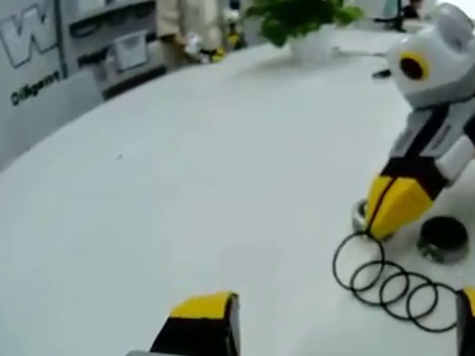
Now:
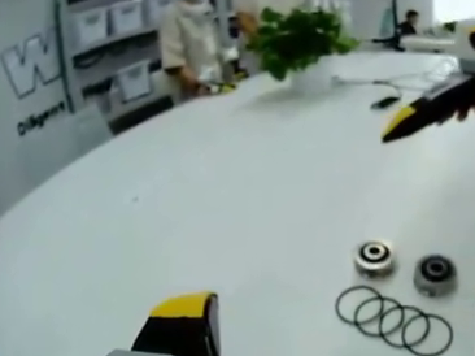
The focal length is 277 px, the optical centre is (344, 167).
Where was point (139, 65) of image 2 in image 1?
[136, 35]
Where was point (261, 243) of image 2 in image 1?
[250, 200]
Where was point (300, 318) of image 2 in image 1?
[289, 282]
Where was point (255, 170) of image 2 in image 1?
[248, 129]
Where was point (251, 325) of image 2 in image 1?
[232, 288]
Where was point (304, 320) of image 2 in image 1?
[294, 284]
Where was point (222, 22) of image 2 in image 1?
out of view
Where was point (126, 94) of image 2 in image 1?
[122, 63]
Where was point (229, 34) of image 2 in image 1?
[229, 6]
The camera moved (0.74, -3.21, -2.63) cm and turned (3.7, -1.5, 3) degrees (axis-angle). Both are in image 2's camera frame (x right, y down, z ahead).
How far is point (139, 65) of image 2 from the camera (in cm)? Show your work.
Same point in image 1: (136, 35)
Lens distortion: too large to triangulate
Depth ≈ 167.9 cm
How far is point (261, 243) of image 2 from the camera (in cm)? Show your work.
Same point in image 1: (250, 200)
Lens distortion: too large to triangulate
Depth ≈ 31.1 cm
